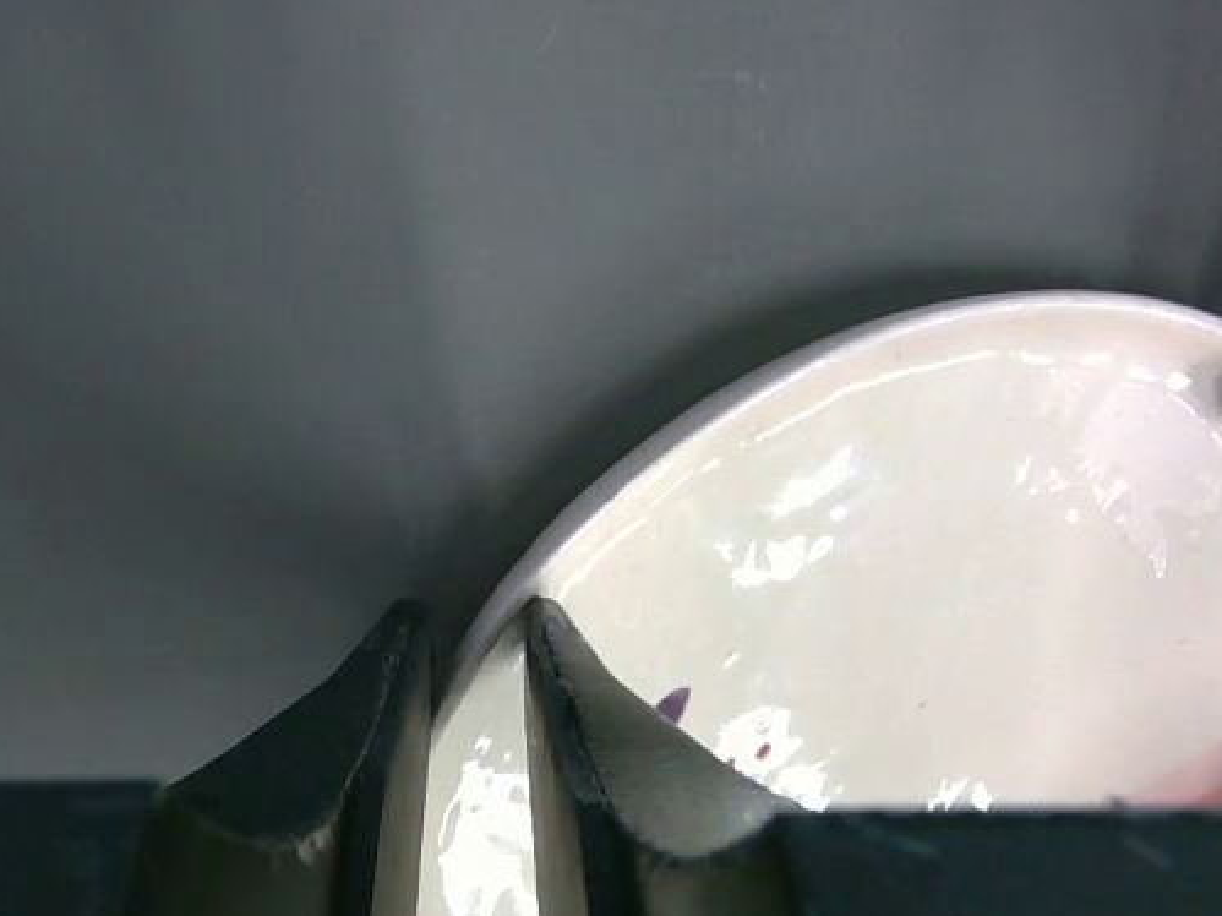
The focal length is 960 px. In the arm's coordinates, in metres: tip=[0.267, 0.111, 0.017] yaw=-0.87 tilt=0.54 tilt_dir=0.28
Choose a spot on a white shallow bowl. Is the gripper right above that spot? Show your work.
White shallow bowl: pixel (929, 562)
Where the gripper would land: (474, 620)
Gap right in the image: about 0.082 m
Gap up in the image: about 0.001 m
Image right, in the arm's axes = (cos(yaw), sin(yaw)) = (cos(-0.87), sin(-0.87)) = (0.645, -0.764)
Image up, in the arm's axes = (-sin(yaw), cos(yaw)) = (0.764, 0.645)
Move = gap right * image right + gap up * image up = 0.082 * (0.645, -0.764) + 0.001 * (0.764, 0.645) = (0.054, -0.062) m
New position = tip + move = (0.267, 0.111) + (0.054, -0.062) = (0.321, 0.049) m
Length of the move = sqrt(0.054^2 + (-0.062)^2) = 0.082 m
Lined up (within 0.02 m)? 0.082 >= 0.02, so no
